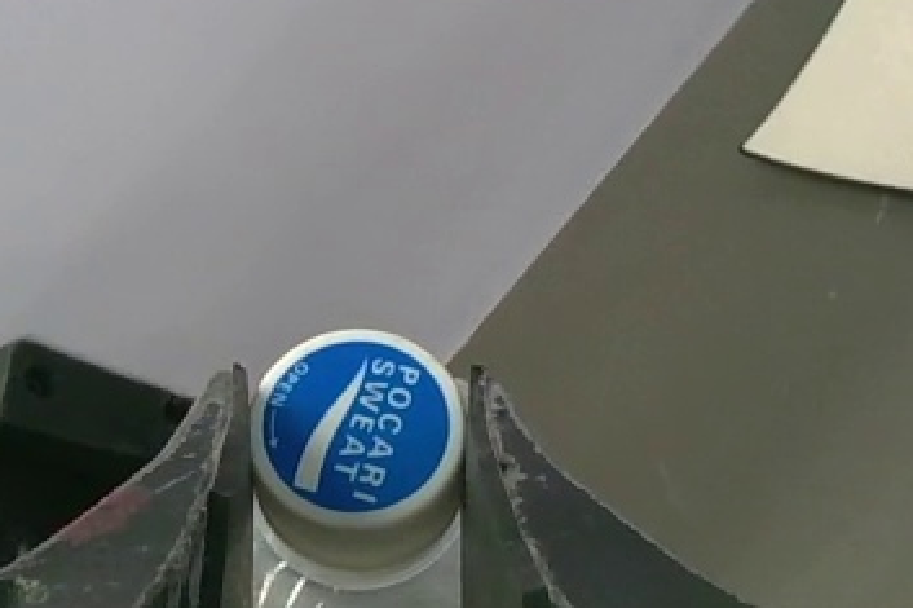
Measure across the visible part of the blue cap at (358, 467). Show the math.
Physical size ≈ 3.1 cm
Edge pixels: (358, 329), (358, 573)
Size in the image = 573 - 329 = 244 px
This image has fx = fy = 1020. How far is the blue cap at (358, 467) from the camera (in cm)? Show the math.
Depth = focal length × physical size / size in the image = 1020 × 3.1 / 244 = 13.0 cm
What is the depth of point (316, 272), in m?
0.807
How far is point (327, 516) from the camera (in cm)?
12.2
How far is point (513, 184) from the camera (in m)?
0.857
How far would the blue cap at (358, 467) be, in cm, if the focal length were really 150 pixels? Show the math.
Depth = focal length × physical size / size in the image = 150 × 3.1 / 244 = 1.9 cm
